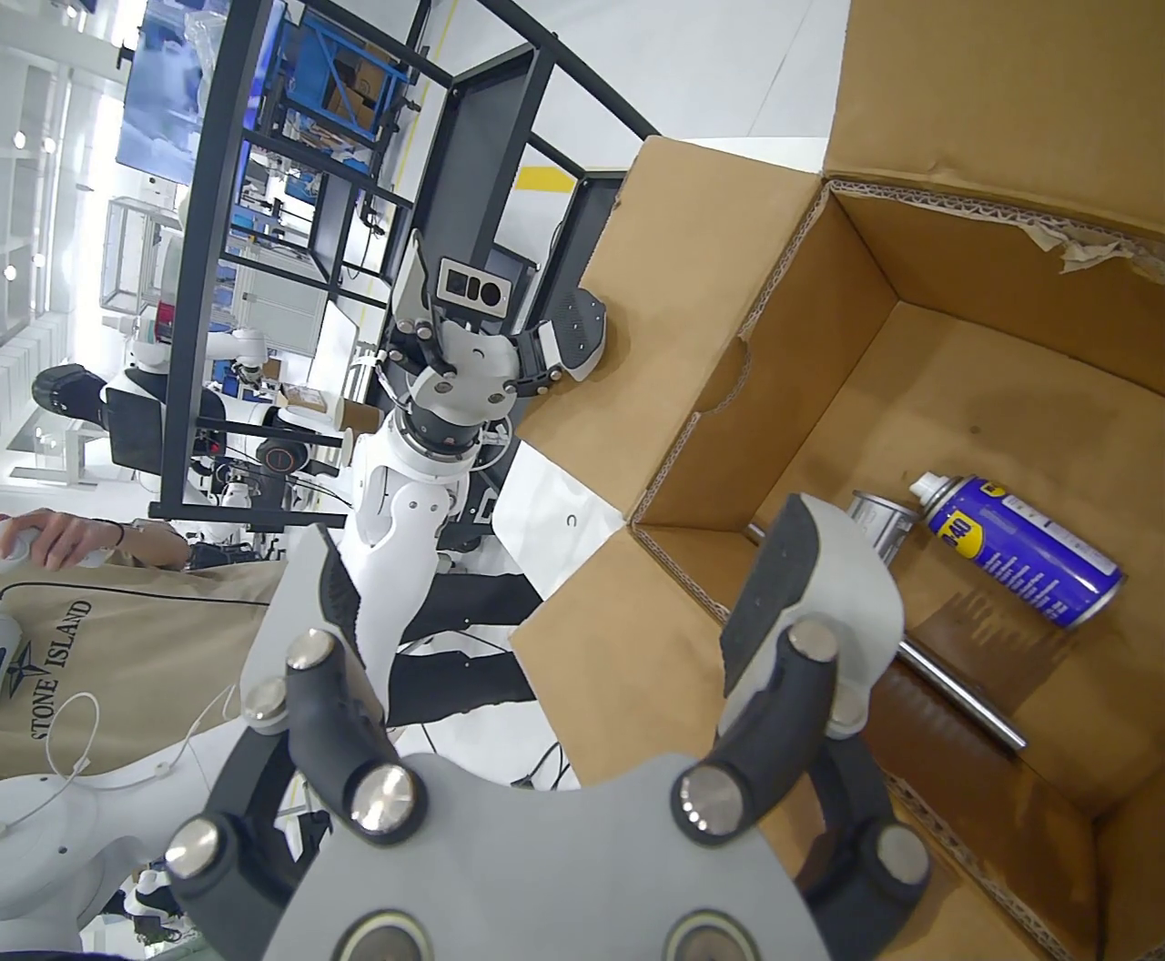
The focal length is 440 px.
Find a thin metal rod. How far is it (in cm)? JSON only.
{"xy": [955, 693], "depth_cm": 26.8}
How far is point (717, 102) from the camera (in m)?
1.159
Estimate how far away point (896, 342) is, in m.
0.322
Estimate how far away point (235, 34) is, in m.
0.406
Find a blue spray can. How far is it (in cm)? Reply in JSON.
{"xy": [1018, 550], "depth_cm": 23.3}
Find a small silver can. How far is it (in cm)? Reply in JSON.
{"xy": [878, 520], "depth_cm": 29.1}
